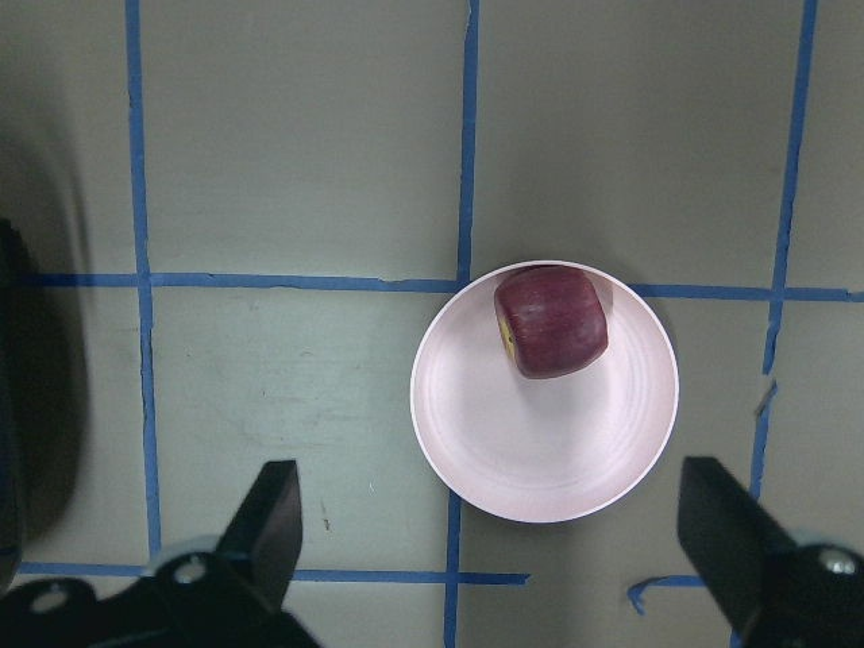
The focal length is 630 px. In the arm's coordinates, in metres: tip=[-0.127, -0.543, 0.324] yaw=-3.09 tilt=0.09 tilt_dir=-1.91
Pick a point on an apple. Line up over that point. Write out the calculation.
Apple: pixel (550, 313)
Going straight down, the gripper lands at: (454, 321)
Error right in the image ≈ 0.061 m
Error up in the image ≈ 0.012 m
Image right, in the arm's axes = (cos(yaw), sin(yaw)) = (cos(-3.09), sin(-3.09)) = (-0.999, -0.052)
Image up, in the arm's axes = (-sin(yaw), cos(yaw)) = (0.052, -0.999)
Move = error right × image right + error up × image up = 0.061 × (-0.999, -0.052) + 0.012 × (0.052, -0.999) = (-0.060, -0.015) m
Target = tip + move = (-0.127, -0.543) + (-0.060, -0.015) = (-0.187, -0.558) m
Distance to move = √((-0.060)² + (-0.015)²) = 0.062 m
Lined up before the move (within 0.02 m)? 0.062 ≥ 0.02, so no
